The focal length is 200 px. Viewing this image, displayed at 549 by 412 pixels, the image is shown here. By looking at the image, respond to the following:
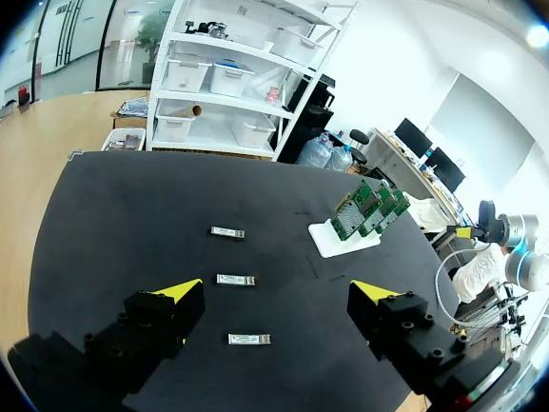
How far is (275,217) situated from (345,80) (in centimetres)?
217.1

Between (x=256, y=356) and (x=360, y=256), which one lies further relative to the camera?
(x=360, y=256)

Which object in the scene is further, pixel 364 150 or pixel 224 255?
pixel 364 150

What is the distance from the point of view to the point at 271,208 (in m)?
0.42

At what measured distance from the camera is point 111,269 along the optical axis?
0.641 feet

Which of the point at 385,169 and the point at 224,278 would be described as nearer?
the point at 224,278

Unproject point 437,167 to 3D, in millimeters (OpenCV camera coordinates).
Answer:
(2219, -534, 2035)

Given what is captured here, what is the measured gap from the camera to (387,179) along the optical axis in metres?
2.59

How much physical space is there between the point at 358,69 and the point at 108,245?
2512 millimetres

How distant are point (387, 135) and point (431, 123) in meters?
0.96

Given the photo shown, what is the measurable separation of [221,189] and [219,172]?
2.12 inches

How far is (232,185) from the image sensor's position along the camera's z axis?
0.41m

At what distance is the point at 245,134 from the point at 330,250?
139.8 cm

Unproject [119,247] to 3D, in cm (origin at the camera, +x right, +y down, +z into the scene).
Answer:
(-22.4, 5.9, 22.1)

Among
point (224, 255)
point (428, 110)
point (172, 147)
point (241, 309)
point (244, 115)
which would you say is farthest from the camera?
point (428, 110)

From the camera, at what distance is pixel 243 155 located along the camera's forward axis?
1832 millimetres

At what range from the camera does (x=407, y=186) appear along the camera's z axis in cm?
260.4

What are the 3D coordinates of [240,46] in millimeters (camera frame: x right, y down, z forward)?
(-218, -1014, 957)

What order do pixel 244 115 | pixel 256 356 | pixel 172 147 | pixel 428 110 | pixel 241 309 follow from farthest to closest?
pixel 428 110, pixel 244 115, pixel 172 147, pixel 241 309, pixel 256 356

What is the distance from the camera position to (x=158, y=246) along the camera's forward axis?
255mm

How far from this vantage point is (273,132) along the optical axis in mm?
1857

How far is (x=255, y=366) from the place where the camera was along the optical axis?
0.645ft

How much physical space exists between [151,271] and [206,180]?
0.723ft
